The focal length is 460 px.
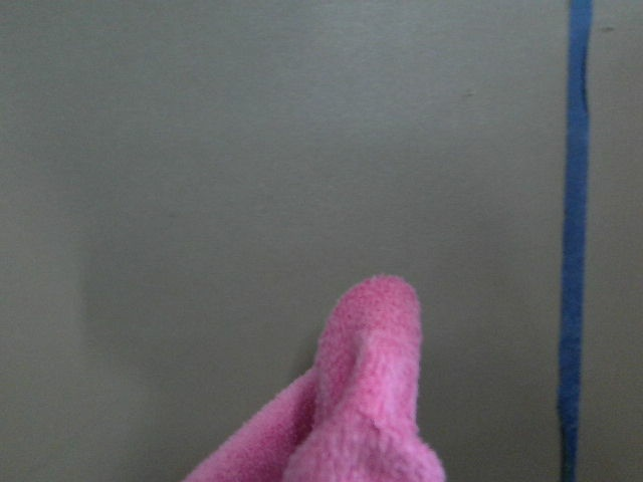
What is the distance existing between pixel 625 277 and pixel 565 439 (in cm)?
7.2

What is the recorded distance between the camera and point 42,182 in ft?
0.593

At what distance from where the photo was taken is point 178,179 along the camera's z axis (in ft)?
0.600

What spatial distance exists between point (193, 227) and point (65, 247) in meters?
0.050

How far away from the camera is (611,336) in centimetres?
19.3

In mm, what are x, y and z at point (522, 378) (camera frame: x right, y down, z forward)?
(83, 57, 192)

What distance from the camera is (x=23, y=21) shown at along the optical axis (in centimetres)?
17.8

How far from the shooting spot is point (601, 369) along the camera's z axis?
19.3 cm

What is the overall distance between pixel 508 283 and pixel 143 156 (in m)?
0.155

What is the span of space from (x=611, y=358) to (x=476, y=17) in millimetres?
151

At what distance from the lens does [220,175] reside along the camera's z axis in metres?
0.183

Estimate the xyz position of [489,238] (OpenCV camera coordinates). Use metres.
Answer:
(0.068, 0.000, 0.189)

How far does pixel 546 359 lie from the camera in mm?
192

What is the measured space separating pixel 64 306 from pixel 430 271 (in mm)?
146

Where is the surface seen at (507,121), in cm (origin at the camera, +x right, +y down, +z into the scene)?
(7.5, -4.8, 18.8)

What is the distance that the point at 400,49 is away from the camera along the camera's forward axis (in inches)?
7.27

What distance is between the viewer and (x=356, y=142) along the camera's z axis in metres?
0.185

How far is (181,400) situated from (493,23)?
0.196 meters
